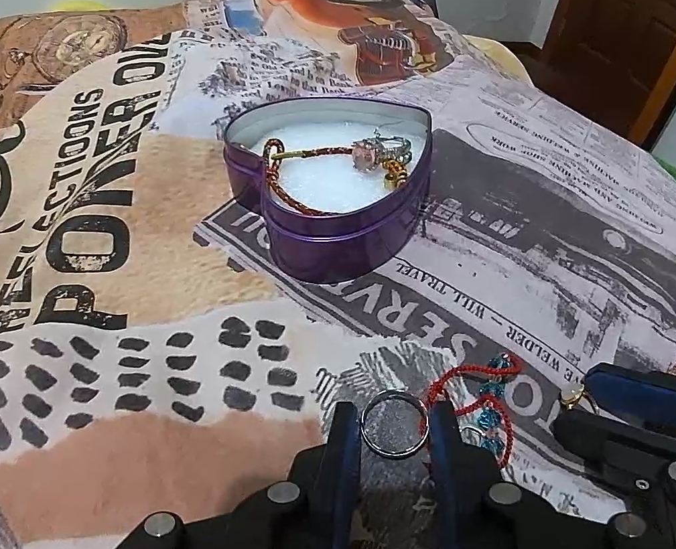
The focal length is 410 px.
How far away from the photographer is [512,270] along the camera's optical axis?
16.2 centimetres

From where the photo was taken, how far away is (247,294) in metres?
0.162

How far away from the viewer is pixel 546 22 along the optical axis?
5.398ft

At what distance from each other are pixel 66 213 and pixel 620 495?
0.253 m

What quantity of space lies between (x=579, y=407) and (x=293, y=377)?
0.104m

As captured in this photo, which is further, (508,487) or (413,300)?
(413,300)

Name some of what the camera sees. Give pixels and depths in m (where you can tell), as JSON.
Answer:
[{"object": "purple heart-shaped tin", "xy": [327, 195], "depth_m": 0.168}, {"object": "silver ring", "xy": [393, 424]}, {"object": "braided red-and-gold bracelet", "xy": [301, 165]}, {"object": "whole bed", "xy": [59, 349], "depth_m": 0.124}, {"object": "red cord bracelet", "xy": [486, 396]}]

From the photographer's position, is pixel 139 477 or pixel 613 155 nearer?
pixel 139 477

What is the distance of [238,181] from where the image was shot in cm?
19.0

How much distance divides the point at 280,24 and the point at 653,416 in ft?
1.814

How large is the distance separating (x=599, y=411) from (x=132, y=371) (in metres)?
0.171

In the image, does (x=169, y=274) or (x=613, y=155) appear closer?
(x=169, y=274)

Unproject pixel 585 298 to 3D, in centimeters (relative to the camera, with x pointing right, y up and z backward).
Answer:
(10.5, -0.9, -15.2)

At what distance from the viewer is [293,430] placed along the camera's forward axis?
124 mm

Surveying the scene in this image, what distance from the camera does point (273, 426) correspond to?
124 millimetres

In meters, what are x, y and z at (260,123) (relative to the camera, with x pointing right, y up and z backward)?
(-0.041, 0.076, -0.196)

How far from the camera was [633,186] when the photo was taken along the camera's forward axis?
213 mm

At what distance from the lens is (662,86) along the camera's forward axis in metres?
0.786
